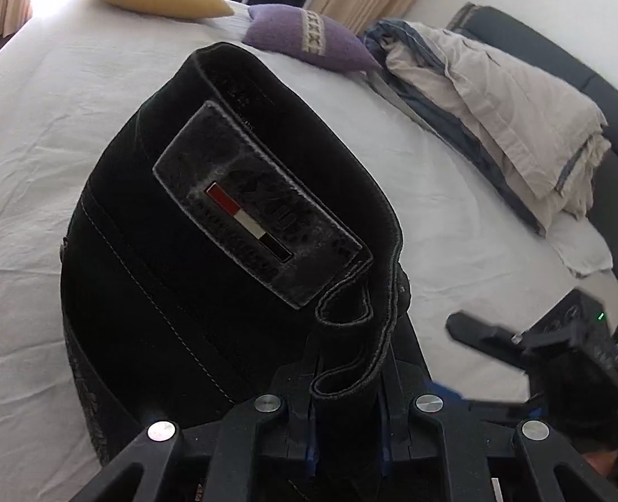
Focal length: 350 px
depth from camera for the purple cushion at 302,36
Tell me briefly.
The camera sees the purple cushion at 302,36 at a depth of 944 mm.

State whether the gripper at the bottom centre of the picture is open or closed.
The gripper is closed, pinching some fabric.

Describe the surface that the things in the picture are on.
A bed with a white sheet

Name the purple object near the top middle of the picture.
It is a purple cushion with a pale patterned stripe.

